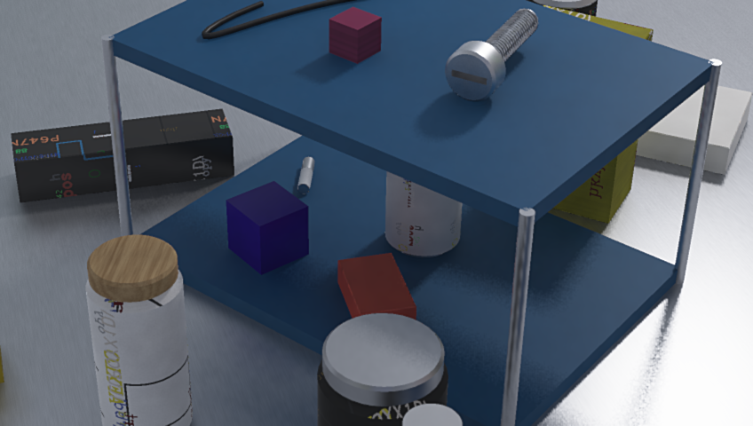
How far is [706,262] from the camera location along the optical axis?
1144 millimetres

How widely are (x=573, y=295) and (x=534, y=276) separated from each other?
0.120 ft

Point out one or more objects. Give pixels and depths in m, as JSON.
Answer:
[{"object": "jar", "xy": [379, 371], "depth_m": 0.813}, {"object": "block", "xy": [375, 287], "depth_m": 1.049}]

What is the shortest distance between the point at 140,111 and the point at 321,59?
0.37 metres

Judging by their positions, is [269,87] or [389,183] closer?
[269,87]

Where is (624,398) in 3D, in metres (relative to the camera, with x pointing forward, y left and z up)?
(1.004, -0.177, -0.132)

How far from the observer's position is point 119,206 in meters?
1.11

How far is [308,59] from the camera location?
1006 millimetres

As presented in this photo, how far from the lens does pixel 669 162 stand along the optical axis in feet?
4.17

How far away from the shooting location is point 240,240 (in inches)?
43.50

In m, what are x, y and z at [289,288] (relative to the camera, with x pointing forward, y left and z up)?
(1.082, 0.067, -0.058)

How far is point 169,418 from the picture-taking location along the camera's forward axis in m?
0.94

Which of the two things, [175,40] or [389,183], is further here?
[389,183]

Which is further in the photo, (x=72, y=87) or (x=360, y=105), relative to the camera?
(x=72, y=87)

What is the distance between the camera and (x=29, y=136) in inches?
47.71

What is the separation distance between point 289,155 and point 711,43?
1.642 feet

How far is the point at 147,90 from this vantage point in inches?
53.77

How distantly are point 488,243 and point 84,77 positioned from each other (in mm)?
479
